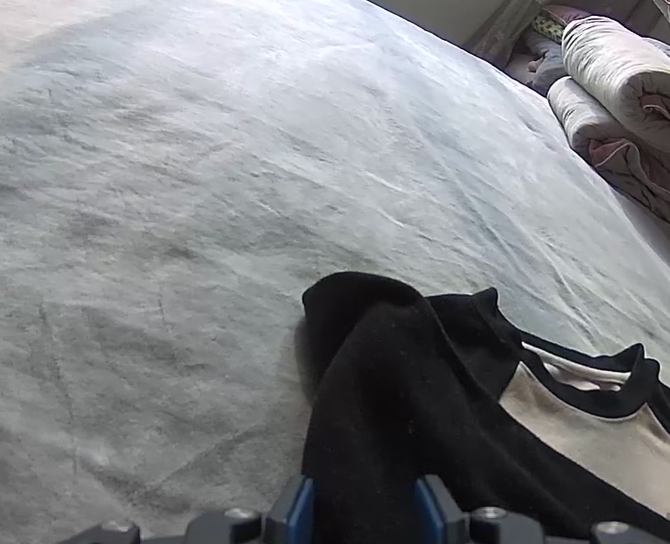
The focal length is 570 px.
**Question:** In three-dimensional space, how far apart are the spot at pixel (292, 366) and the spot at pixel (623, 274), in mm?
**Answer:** 476

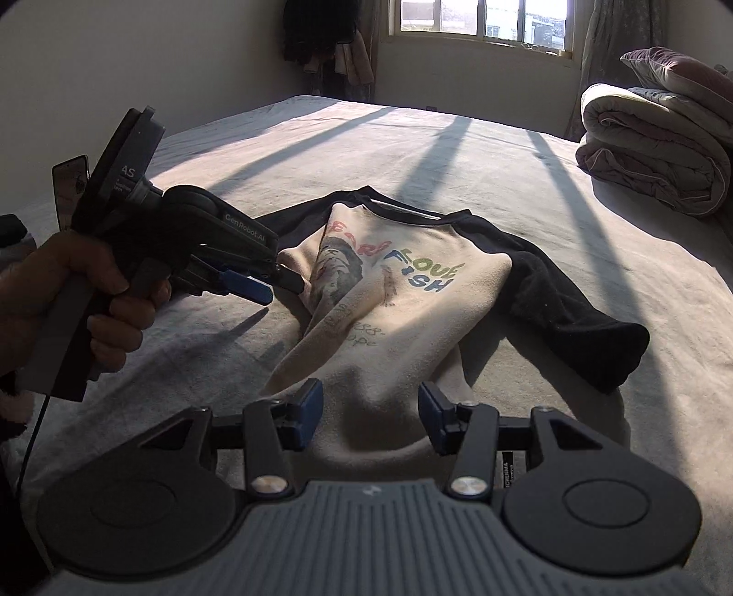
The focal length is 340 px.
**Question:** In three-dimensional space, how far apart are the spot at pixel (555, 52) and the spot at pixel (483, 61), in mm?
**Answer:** 567

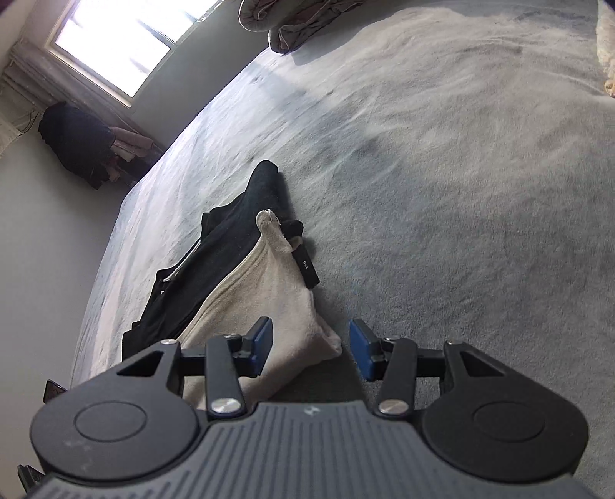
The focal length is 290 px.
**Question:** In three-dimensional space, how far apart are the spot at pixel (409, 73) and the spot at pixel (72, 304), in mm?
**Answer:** 2300

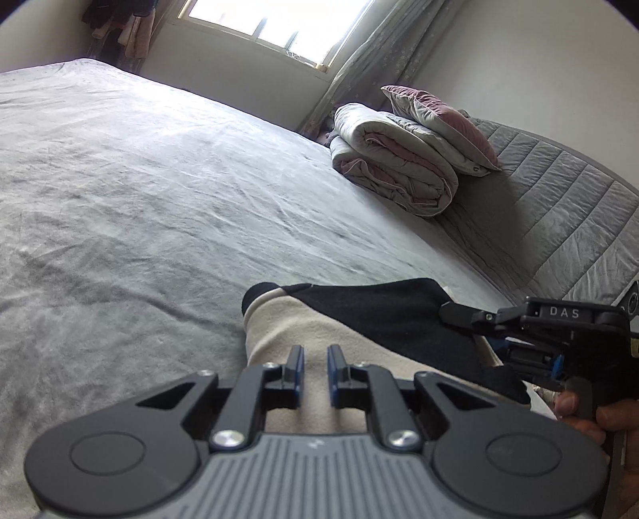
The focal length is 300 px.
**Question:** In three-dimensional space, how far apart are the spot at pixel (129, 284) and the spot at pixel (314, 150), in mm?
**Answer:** 1171

